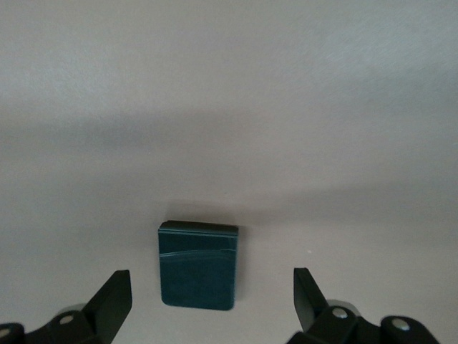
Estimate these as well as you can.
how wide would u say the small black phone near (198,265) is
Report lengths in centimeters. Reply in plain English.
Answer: Side to side, the width of the small black phone near (198,265) is about 6.8 cm.
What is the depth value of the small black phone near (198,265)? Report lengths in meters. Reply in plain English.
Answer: The range from the camera to the small black phone near (198,265) is 0.245 m.
